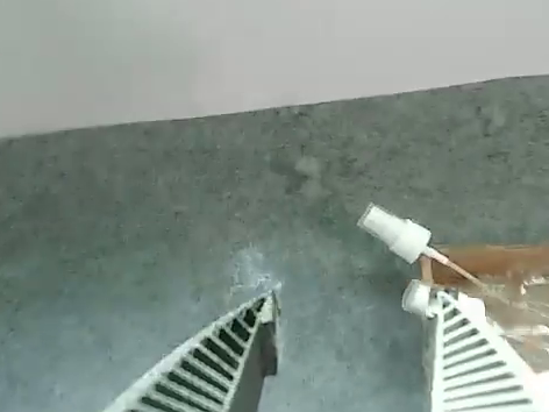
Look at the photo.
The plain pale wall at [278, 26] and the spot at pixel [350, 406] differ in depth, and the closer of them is the spot at pixel [350, 406].
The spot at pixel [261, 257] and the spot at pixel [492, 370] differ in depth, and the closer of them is the spot at pixel [492, 370].
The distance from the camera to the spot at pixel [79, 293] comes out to 38.5 cm.
